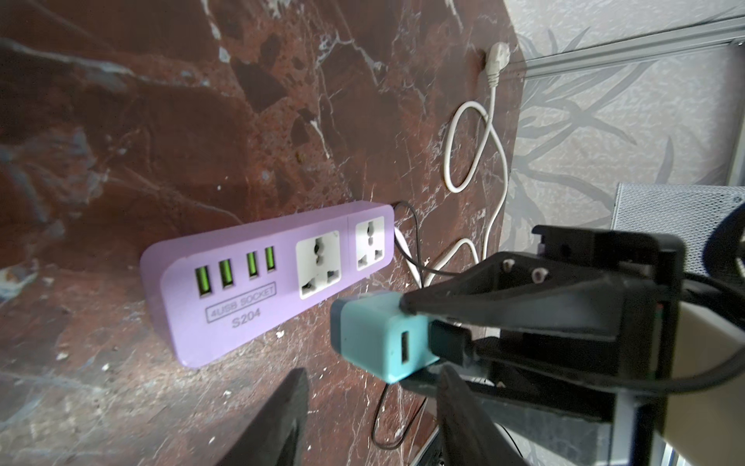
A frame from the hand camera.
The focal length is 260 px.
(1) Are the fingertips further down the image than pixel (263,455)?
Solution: no
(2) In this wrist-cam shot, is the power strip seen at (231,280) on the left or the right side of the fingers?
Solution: left
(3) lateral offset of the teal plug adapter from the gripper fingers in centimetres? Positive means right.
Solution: 0.3
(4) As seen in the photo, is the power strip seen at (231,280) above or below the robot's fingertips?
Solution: above
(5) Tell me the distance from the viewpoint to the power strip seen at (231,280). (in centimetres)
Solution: 12.4
